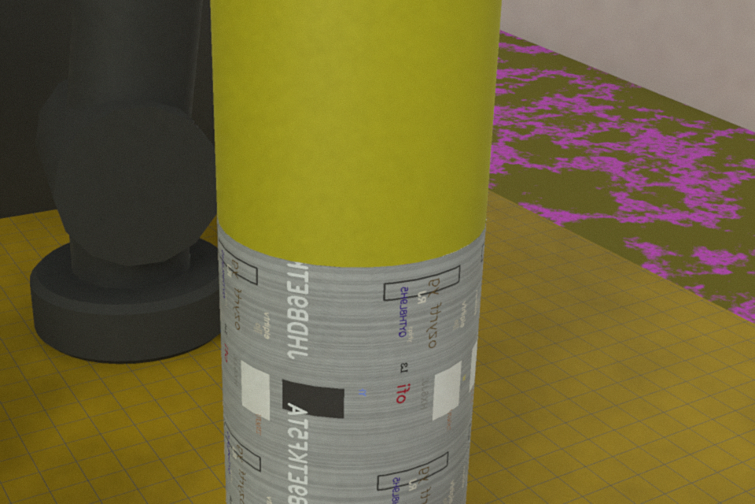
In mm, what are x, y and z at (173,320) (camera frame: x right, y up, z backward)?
(-107, -36, -568)

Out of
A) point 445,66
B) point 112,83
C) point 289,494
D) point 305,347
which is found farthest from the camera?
point 112,83

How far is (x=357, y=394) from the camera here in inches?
13.08

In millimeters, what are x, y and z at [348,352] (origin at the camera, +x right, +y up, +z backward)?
(-9, -30, -326)

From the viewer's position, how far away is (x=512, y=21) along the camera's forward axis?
16.041 feet

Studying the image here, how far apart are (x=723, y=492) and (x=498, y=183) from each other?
2569 mm

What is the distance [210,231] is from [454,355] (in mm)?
427

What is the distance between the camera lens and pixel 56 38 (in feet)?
2.404

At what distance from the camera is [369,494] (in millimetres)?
347

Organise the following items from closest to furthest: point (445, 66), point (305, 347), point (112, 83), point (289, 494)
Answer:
point (445, 66) → point (305, 347) → point (289, 494) → point (112, 83)

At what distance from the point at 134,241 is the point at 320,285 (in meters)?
0.258

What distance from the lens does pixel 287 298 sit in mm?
324

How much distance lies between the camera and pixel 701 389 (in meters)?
0.565

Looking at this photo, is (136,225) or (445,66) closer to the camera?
(445,66)

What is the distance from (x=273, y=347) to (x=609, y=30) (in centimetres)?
410.8

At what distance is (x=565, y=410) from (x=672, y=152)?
2.943 meters

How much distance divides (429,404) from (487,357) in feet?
0.824

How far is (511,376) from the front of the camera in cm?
57.1

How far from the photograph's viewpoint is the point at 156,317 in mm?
562

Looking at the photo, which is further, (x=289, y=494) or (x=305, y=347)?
(x=289, y=494)

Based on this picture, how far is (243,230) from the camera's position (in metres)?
0.326

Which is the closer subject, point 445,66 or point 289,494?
point 445,66

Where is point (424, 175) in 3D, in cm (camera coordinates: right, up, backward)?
(1.3, 2.2, -31.0)
